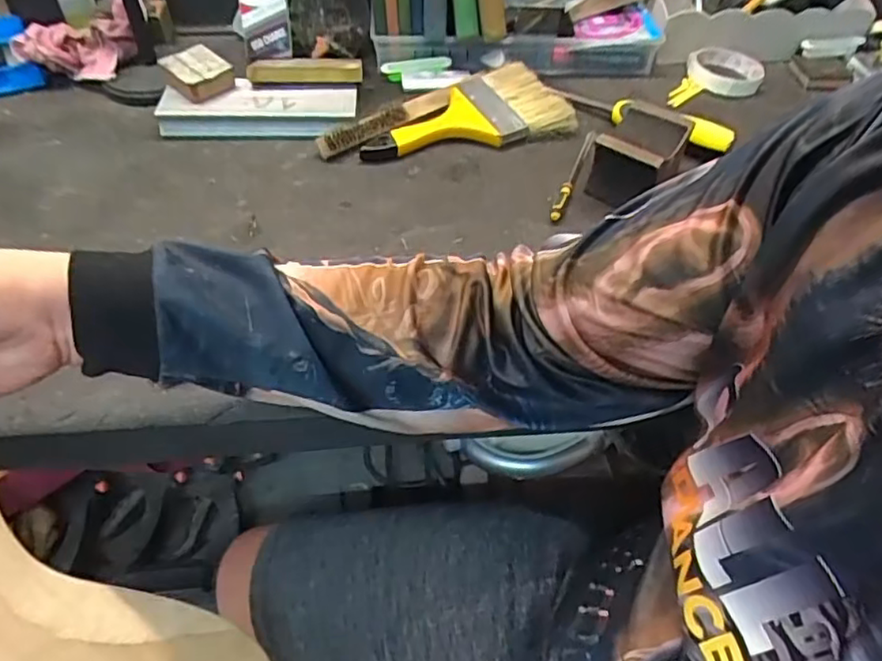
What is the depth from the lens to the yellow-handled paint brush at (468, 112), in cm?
67.7
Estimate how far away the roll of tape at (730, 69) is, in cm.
77.1
